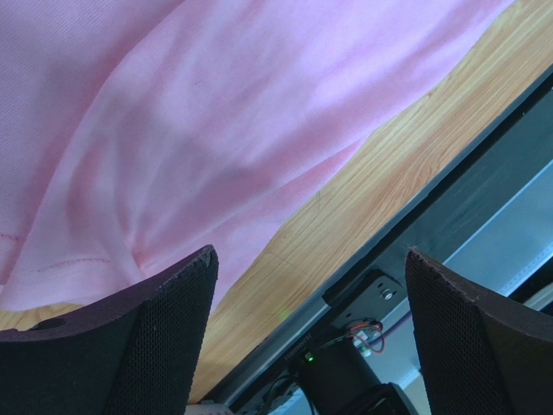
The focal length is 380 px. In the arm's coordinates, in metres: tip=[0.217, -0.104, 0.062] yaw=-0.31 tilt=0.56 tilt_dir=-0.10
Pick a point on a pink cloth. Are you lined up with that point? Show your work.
Pink cloth: at (151, 121)
Spot straight below the gripper: (249, 179)
Error right in the image ~ -0.036 m
Error up in the image ~ 0.043 m
Image right, in the arm's axes = (cos(yaw), sin(yaw)) = (cos(-0.31), sin(-0.31)) = (0.952, -0.305)
Image up, in the arm's axes = (-sin(yaw), cos(yaw)) = (0.305, 0.952)
Move = error right * image right + error up * image up = -0.036 * (0.952, -0.305) + 0.043 * (0.305, 0.952) = (-0.021, 0.052) m
Target = tip + move = (0.217, -0.104) + (-0.021, 0.052) = (0.196, -0.052) m
Length of the move = sqrt((-0.021)**2 + 0.052**2) = 0.056 m
Lined up (within 0.02 m)? 0.056 >= 0.02, so no
